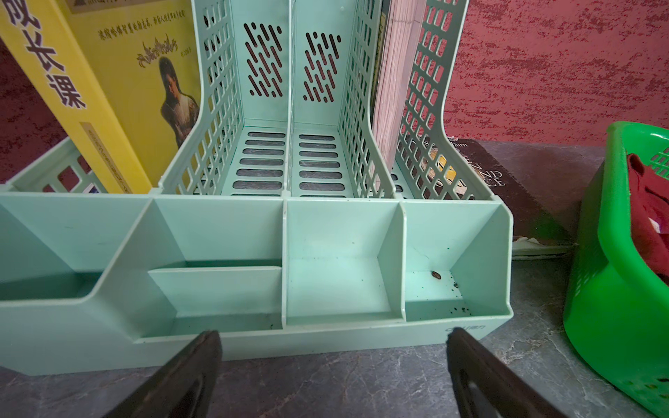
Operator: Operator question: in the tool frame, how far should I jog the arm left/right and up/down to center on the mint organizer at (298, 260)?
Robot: 0.028 m to the left, then 0.037 m down.
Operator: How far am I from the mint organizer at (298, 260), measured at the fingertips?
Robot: 0.104 m.
